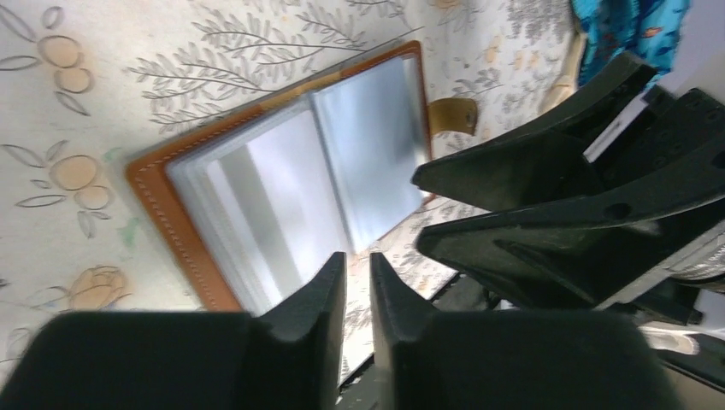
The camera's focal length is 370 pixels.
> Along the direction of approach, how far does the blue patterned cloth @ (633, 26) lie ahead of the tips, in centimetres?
roughly 29.8 cm
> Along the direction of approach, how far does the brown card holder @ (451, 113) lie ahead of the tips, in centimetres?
roughly 11.1 cm
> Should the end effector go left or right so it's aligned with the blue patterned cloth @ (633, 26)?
right
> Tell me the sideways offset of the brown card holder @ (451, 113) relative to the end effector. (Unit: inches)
right by 2.2 in
